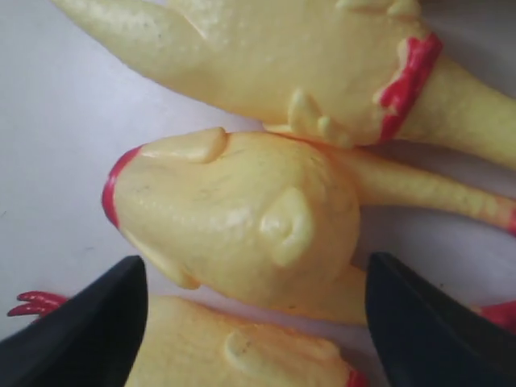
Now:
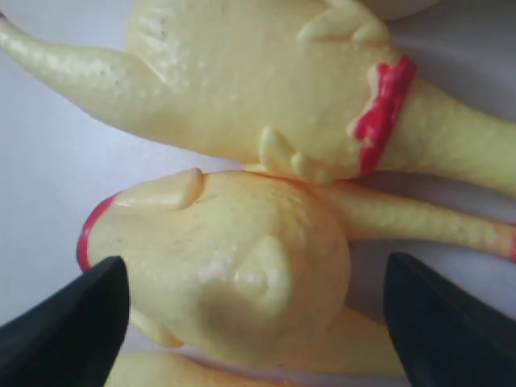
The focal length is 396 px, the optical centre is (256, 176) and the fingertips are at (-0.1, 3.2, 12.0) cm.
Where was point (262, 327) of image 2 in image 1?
[282, 267]
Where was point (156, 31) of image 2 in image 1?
out of view
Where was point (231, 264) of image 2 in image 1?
[258, 209]
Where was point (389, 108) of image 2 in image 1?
[415, 80]
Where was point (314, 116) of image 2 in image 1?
[344, 82]
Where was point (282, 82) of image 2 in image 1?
[317, 48]
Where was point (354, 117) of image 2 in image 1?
[382, 85]
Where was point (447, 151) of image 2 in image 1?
[463, 125]
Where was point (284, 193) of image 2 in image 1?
[307, 153]
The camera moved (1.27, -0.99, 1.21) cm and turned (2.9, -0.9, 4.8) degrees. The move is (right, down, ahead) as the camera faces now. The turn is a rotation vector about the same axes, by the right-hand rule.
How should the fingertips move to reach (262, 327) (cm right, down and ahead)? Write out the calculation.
In image 1: (282, 267)
Lens distortion: small
Without the rotation = (282, 267) rotated by (-2.9, 0.9, -4.8) degrees = (297, 286)
Disparity in y = 286 - 327 = -41 px
Pixels from centre = 286 - 176 = 110 px
Depth = (focal length * move down - pixels from centre * move ahead) / disparity = (396 * (-0.99) - 110 * 1.21) / (-41) = (-392.04 - 133.1) / (-41) = -525.14 / (-41) = 12.8 cm
Right of the camera = (x - centre x) * depth / focal length = (262 - 256) * 12.8 / 396 = 0.2 cm
Down from the camera = (y - centre y) * depth / focal length = (327 - 176) * 12.8 / 396 = 4.9 cm
Offset = (right, down, depth) - fingertips = (0.2, 4.9, 12.8) - (-0.1, 3.2, 12.0) = (0.3, 1.7, 0.8) cm
Between the fingers? no
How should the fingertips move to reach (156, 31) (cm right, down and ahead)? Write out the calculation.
In image 1: out of view, so can't triangulate
Depth by eye: about 15.6 cm
Right of the camera = (x - centre x) * depth / focal length = (156 - 256) * 15.6 / 396 = -3.9 cm
Down from the camera = (y - centre y) * depth / focal length = (31 - 176) * 15.6 / 396 = -5.7 cm
Offset = (right, down, depth) - fingertips = (-3.9, -5.7, 15.6) - (-0.1, 3.2, 12.0) = (-3.8, -8.9, 3.6) cm
Between the fingers? no
